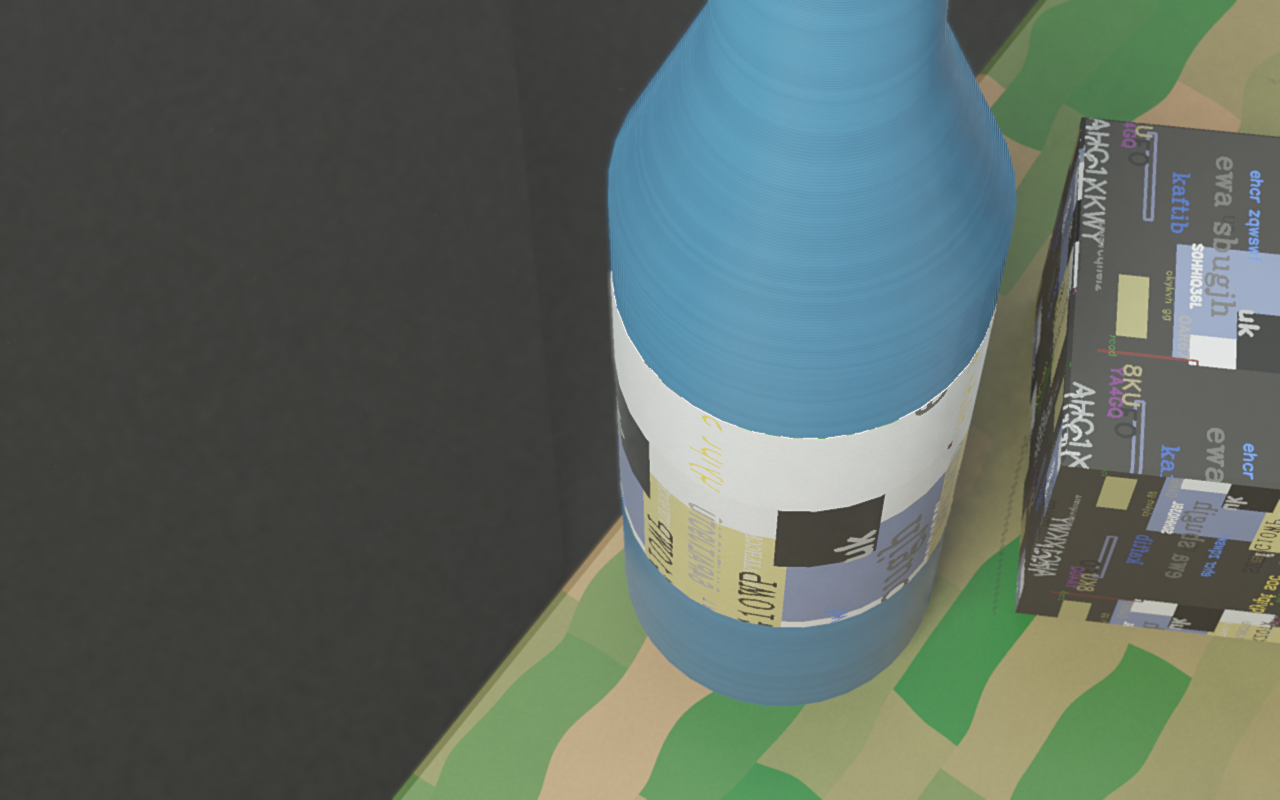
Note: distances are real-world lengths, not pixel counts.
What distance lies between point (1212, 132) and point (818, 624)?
114mm

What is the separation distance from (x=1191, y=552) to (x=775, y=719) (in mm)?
84

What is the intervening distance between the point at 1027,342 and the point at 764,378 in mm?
164

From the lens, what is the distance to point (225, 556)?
38.87 inches

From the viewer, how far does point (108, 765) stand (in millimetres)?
1003

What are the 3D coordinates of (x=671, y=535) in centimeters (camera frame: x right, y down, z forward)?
(0.5, 2.3, 43.9)

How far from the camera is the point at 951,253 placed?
362 millimetres

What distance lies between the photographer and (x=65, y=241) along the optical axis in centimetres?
75.8

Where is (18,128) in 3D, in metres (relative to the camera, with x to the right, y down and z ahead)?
(-0.169, -0.074, 0.704)

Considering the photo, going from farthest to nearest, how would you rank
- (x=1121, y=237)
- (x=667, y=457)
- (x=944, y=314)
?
(x=1121, y=237) → (x=667, y=457) → (x=944, y=314)

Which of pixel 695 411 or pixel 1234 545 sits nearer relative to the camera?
pixel 695 411

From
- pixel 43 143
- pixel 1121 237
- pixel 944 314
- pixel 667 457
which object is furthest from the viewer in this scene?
pixel 43 143

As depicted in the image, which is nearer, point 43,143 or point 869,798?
point 869,798

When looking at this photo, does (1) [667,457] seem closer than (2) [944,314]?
No

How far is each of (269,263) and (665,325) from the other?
1.716ft

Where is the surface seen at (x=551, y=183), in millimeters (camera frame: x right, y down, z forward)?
(-51, -125, 1500)

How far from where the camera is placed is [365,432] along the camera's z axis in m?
1.04

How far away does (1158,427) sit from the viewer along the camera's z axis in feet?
1.45

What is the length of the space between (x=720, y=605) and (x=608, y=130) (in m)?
1.08

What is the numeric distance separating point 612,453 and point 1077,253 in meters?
0.97

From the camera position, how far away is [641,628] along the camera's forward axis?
49.7 centimetres

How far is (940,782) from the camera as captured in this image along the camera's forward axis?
48.2cm

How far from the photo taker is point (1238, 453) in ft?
1.44
